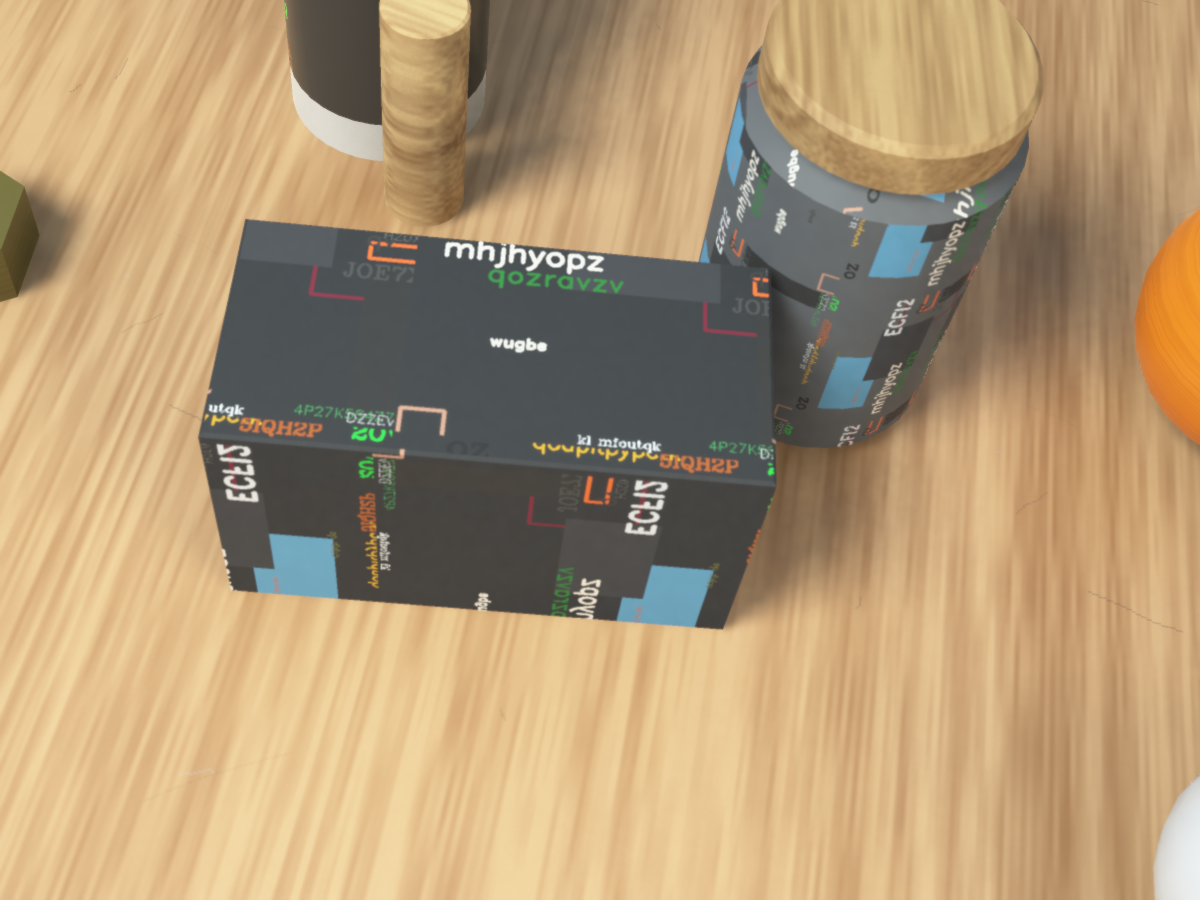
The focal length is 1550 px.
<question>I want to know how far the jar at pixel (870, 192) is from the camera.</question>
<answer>It's roughly 13.2 inches from the lens.</answer>
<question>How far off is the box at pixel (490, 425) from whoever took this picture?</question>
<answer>It's roughly 13.0 inches from the lens.</answer>
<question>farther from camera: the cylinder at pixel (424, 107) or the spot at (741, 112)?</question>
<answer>The farther one is the cylinder at pixel (424, 107).</answer>
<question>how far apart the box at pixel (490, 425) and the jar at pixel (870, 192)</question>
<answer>Around 3.8 inches, point to point.</answer>
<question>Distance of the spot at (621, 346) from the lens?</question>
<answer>That's 13.6 inches.</answer>
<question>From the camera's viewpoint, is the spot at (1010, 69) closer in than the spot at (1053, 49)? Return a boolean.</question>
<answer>true</answer>
